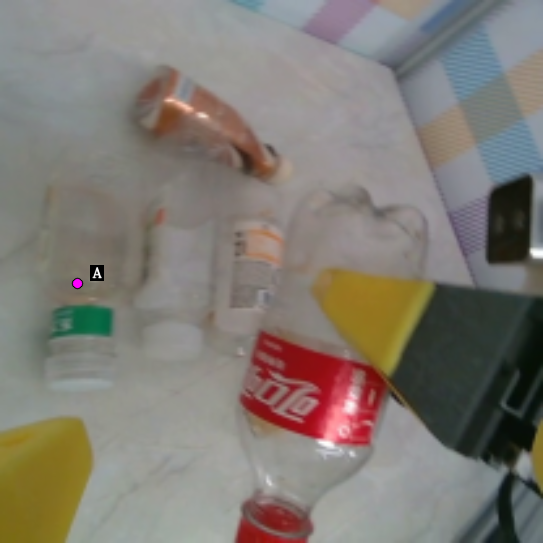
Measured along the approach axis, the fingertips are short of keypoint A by 21 centimetres.
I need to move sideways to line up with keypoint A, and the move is 16 centimetres left.
